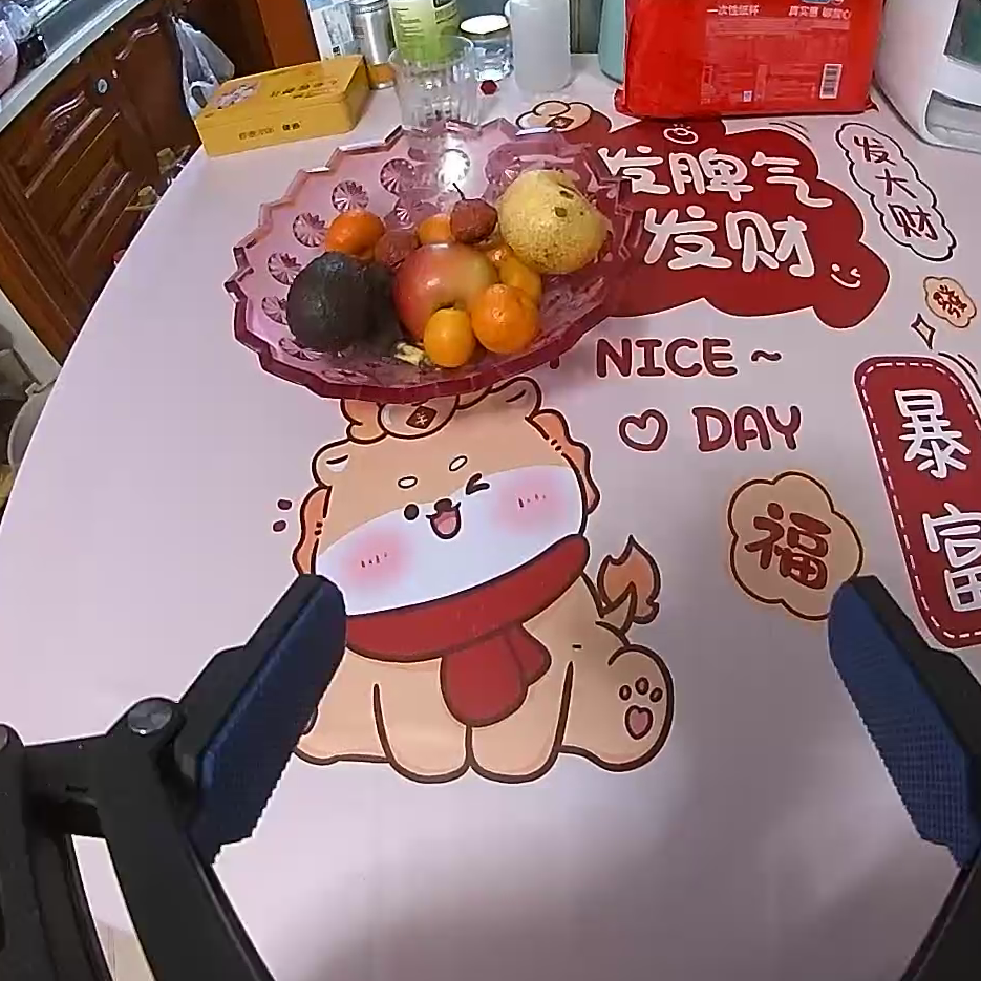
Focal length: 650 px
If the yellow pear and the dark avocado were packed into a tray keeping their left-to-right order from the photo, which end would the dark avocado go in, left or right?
Left.
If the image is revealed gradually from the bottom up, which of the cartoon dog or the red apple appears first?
The cartoon dog.
